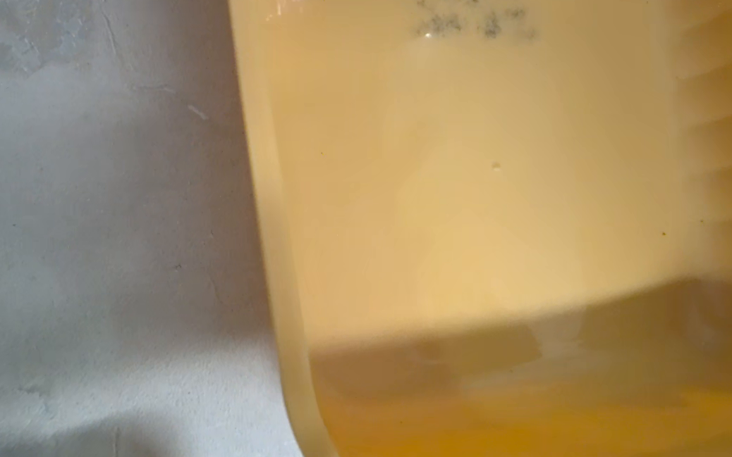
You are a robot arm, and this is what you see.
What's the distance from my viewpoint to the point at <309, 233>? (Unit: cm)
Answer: Approx. 19.1 cm
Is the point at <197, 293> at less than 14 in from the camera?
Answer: Yes
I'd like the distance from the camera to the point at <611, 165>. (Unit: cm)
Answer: Approx. 25.1 cm
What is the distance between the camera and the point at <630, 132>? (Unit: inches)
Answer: Approx. 10.1 in
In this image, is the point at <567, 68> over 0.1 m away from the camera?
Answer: Yes
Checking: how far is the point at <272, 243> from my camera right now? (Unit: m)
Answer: Approx. 0.115 m
